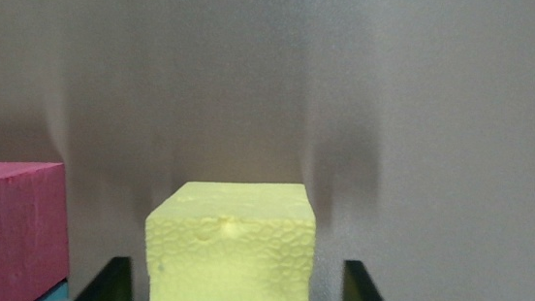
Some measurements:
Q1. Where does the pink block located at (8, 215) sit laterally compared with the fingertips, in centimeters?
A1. Left by 9.3 centimeters

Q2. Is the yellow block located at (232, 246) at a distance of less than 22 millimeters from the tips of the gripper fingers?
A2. No

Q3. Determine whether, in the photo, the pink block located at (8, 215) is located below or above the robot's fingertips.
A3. Above

